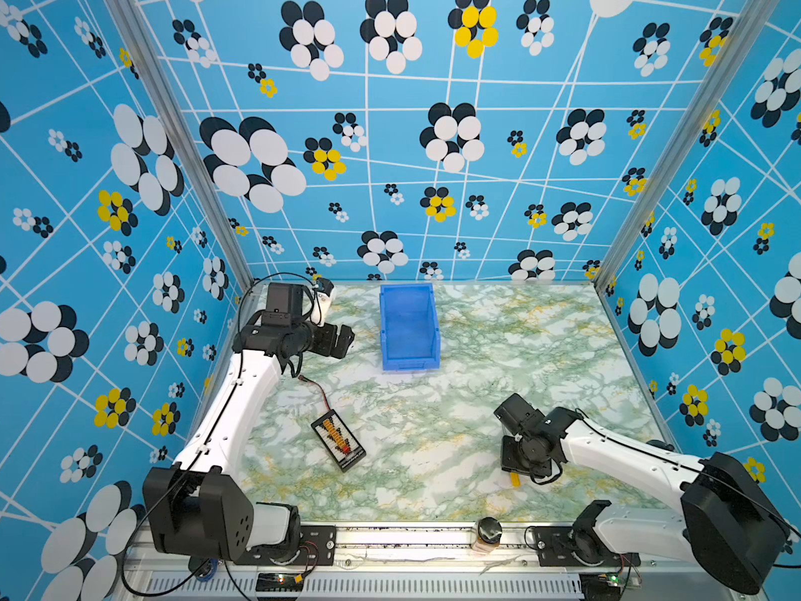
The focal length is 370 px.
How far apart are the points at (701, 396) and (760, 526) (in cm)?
51.0
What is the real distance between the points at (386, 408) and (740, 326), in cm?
78.5
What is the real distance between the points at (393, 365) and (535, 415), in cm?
39.6
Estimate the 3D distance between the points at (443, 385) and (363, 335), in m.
0.283
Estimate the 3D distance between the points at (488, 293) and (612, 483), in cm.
61.5
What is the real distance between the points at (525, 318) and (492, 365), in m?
0.213
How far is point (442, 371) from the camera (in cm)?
101.2
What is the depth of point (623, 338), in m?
1.139
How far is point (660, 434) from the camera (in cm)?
92.4
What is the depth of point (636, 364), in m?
1.078
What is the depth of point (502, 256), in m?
1.192
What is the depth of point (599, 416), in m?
0.930
